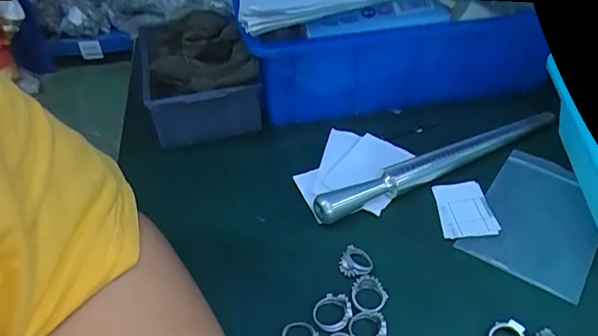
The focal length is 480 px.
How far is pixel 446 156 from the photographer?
0.38 m

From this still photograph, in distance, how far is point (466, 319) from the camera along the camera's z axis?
293 mm

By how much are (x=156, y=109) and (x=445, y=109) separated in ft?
0.84

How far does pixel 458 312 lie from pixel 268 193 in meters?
0.17

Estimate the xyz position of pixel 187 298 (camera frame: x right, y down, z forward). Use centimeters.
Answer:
(-5.8, 6.8, 24.9)

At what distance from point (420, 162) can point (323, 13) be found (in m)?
0.14

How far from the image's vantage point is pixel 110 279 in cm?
23.3

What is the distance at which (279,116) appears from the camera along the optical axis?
0.43 meters

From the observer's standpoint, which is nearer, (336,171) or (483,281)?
(483,281)

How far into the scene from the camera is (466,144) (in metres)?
0.38

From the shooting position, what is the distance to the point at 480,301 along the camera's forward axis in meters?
0.30

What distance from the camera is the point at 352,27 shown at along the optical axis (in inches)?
15.02

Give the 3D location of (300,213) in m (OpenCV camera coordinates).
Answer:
(0.001, 0.034, 0.359)

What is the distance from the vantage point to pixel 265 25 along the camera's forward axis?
370 mm

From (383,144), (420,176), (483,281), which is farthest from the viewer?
(383,144)

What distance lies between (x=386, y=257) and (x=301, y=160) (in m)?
0.11

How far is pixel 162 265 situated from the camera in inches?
10.19

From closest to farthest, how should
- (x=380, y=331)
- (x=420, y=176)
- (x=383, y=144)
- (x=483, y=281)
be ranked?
1. (x=380, y=331)
2. (x=483, y=281)
3. (x=420, y=176)
4. (x=383, y=144)

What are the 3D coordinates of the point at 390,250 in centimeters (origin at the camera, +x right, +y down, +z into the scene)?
(6.4, 5.7, 33.5)

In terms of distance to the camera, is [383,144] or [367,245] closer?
[367,245]

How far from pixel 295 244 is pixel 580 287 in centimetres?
18.6

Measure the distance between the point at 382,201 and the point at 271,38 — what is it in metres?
0.16

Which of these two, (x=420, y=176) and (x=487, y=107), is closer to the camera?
(x=420, y=176)
